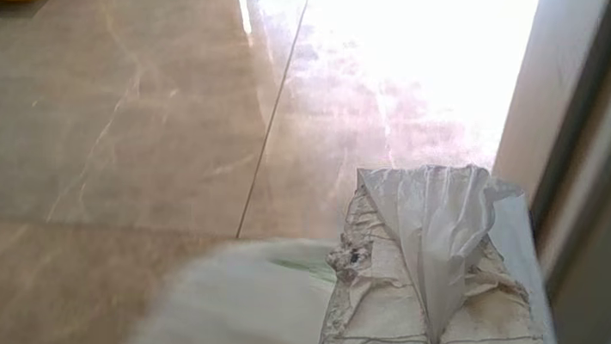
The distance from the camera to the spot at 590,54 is 381 millimeters.
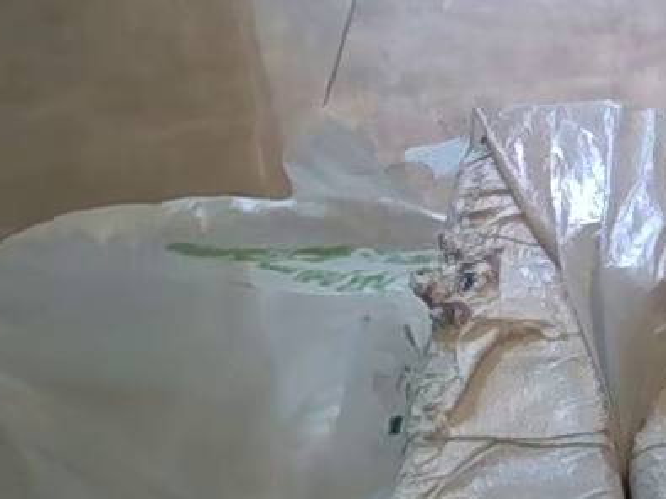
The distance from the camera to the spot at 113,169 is 1012 millimeters.
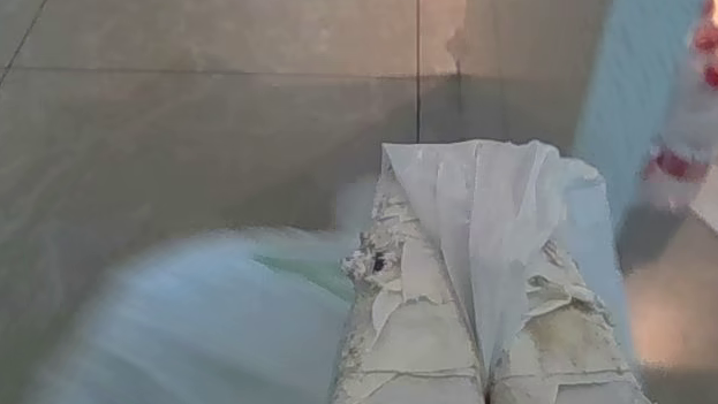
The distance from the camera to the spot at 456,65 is 1143 millimeters.
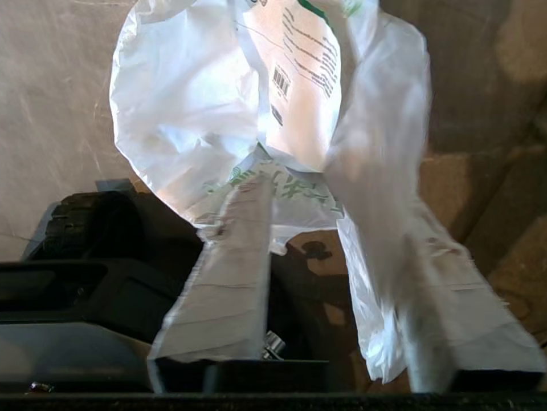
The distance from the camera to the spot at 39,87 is 484 millimeters.
